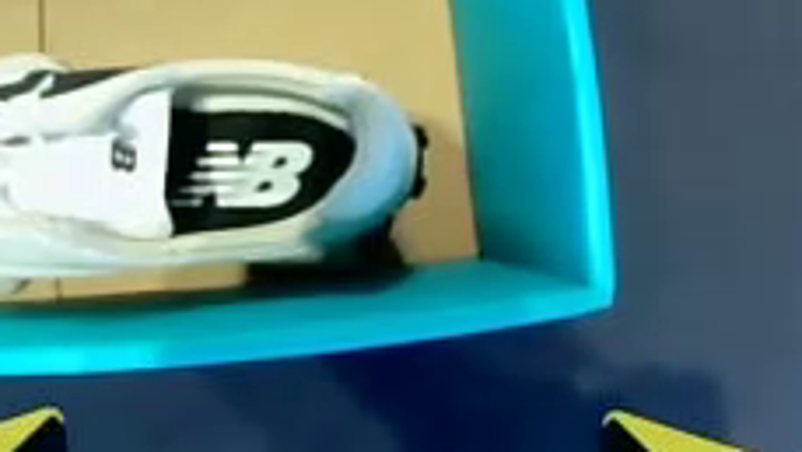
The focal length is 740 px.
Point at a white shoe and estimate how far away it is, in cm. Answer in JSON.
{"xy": [110, 166], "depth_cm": 25.2}
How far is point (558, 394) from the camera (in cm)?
36.4
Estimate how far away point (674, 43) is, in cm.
38.4
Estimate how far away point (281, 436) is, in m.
0.351
